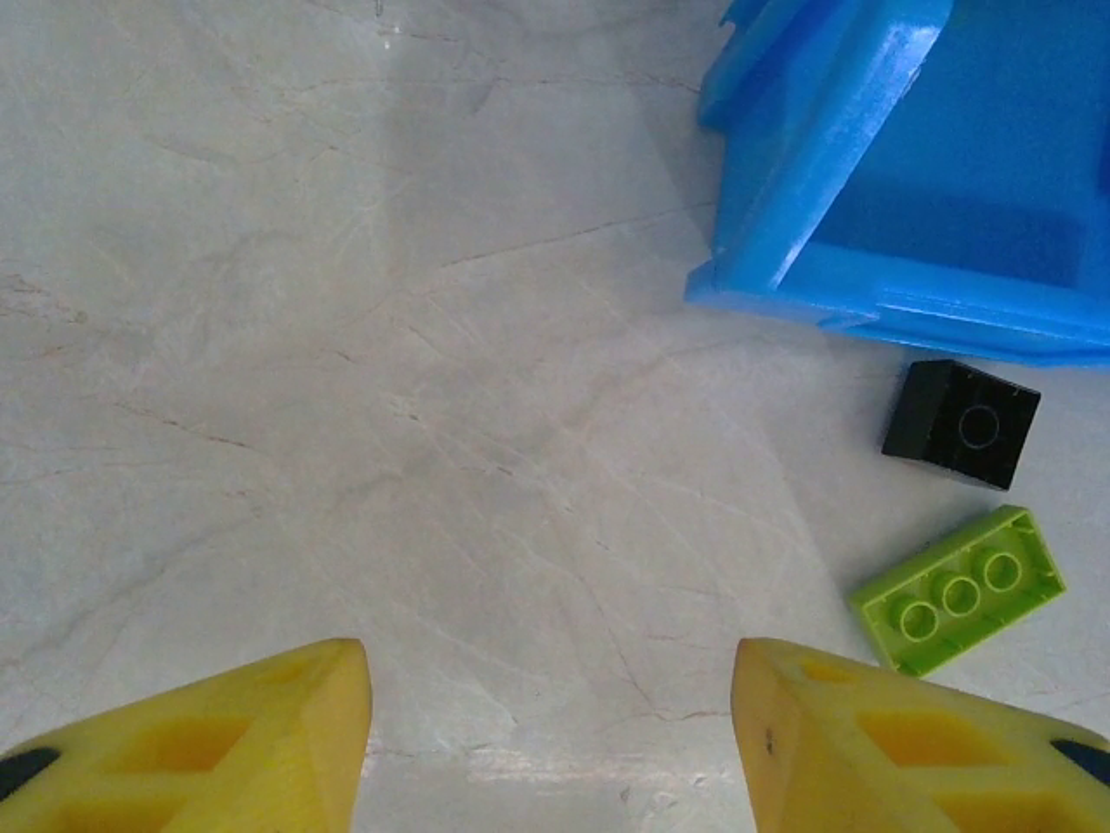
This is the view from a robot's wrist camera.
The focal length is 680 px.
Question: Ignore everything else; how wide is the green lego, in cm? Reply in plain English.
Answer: Around 3.3 centimeters, I'd say.

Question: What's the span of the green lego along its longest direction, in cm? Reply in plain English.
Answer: Estimated 6.5 centimeters.

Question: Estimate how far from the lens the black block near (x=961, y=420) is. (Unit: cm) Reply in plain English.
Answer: Maybe 20.3 centimeters.

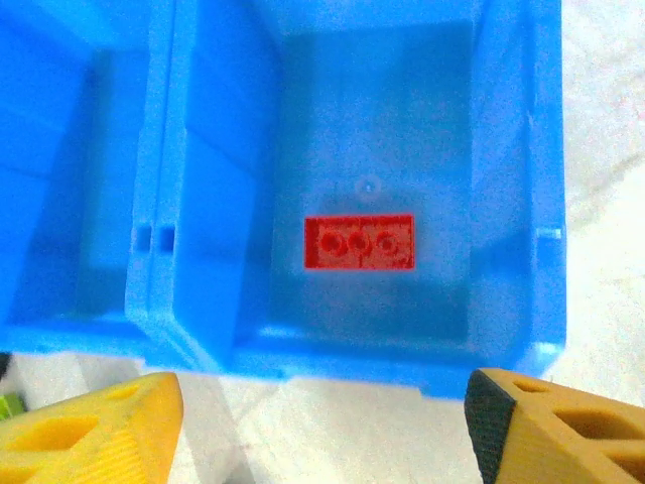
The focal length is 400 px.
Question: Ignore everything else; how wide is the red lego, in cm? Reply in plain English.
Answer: Around 3.1 centimeters, I'd say.

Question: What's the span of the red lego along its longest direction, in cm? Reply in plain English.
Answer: Estimated 6.3 centimeters.

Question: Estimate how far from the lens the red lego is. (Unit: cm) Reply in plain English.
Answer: Maybe 23.3 centimeters.

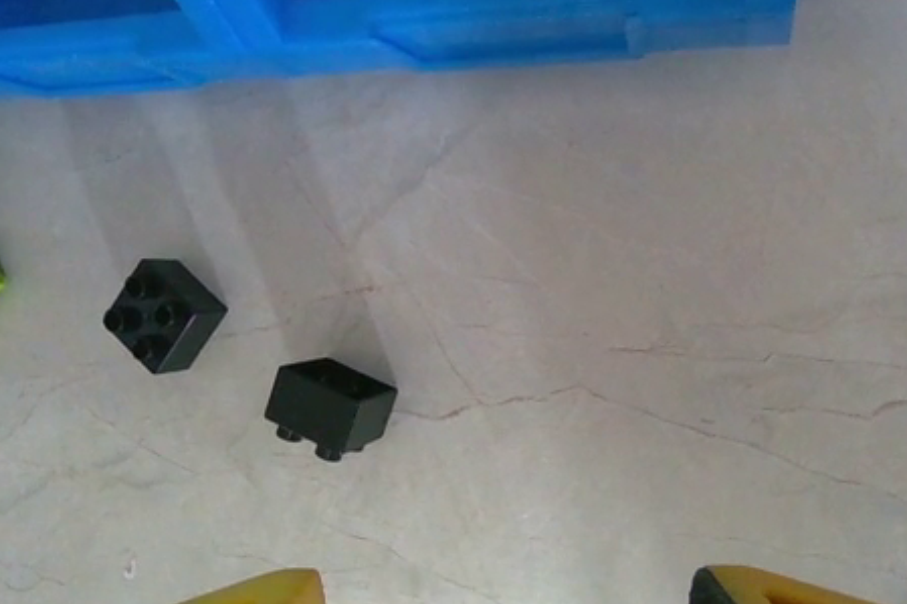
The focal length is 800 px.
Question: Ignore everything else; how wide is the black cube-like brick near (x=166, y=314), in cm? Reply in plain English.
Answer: Around 3.7 centimeters, I'd say.

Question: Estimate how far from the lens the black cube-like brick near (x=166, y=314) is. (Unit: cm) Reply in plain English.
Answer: Maybe 29.0 centimeters.

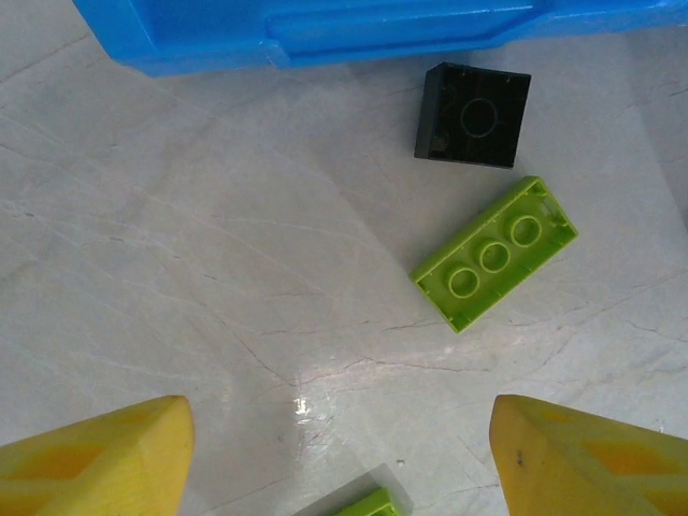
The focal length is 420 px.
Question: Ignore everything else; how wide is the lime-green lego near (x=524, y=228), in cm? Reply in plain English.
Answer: Around 3.2 centimeters, I'd say.

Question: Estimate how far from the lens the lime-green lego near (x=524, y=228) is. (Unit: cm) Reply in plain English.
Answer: Maybe 17.2 centimeters.

